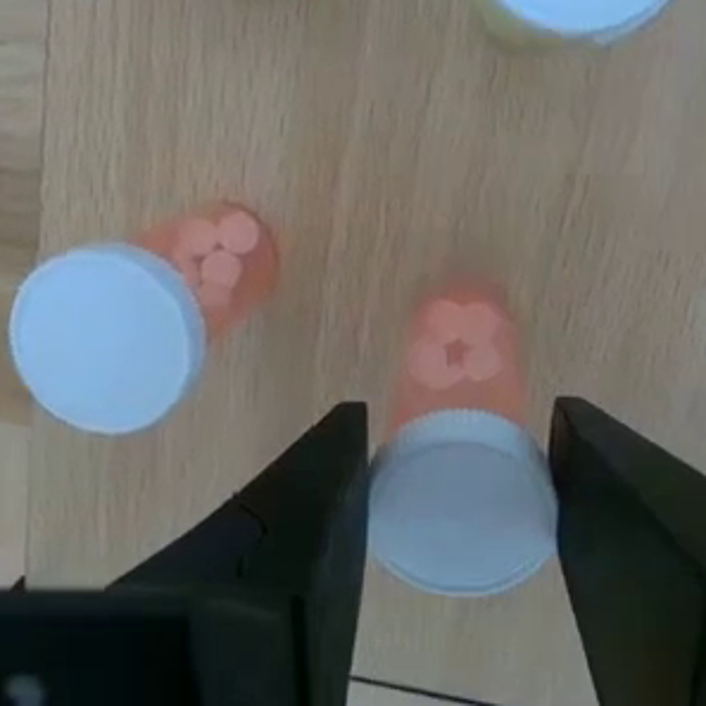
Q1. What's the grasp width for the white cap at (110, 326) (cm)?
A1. 2.7 centimeters

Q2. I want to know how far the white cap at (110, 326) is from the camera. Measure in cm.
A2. 10.5 centimeters

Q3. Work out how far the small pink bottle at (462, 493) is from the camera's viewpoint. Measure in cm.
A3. 9.6 centimeters

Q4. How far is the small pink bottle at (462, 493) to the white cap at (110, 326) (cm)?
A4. 5.2 centimeters

